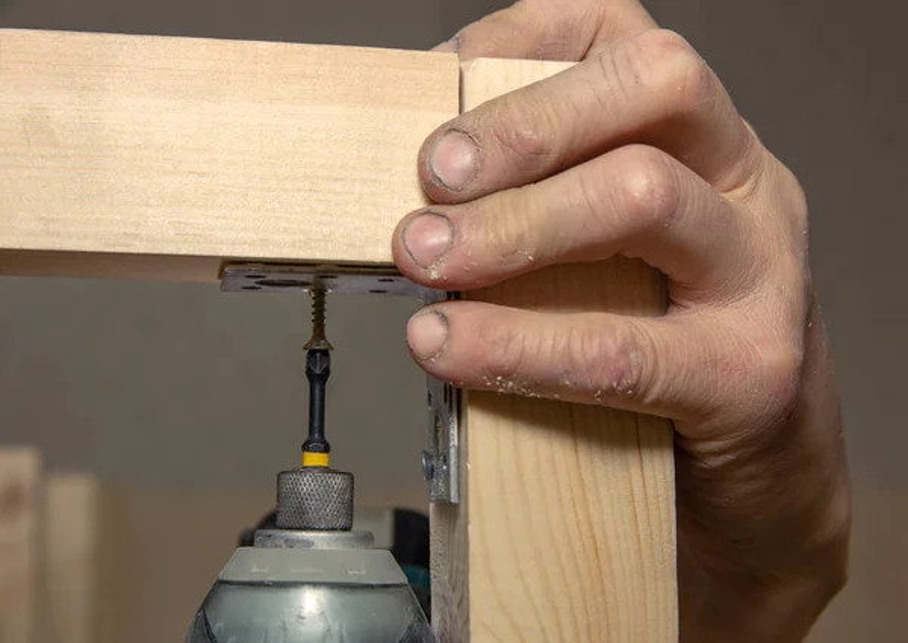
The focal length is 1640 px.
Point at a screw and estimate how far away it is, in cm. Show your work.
Pixel: (318, 323)
Endpoints: (318, 288), (318, 348)
Size in pixels = 348 - 288 = 60 px
True size ~ 1.6 cm
Depth = focal length * true size / size in pixels = 1640 * 1.6 / 60 = 43.7 cm
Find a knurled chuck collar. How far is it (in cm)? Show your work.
Pixel: (315, 500)
Endpoints: (277, 498), (351, 501)
Size in pixels = sqrt((351 - 277)**2 + (501 - 498)**2) = 74 px
True size ~ 1.9 cm
Depth = focal length * true size / size in pixels = 1640 * 1.9 / 74 = 42.1 cm
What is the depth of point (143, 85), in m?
0.388
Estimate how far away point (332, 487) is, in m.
0.426
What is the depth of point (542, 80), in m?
0.415
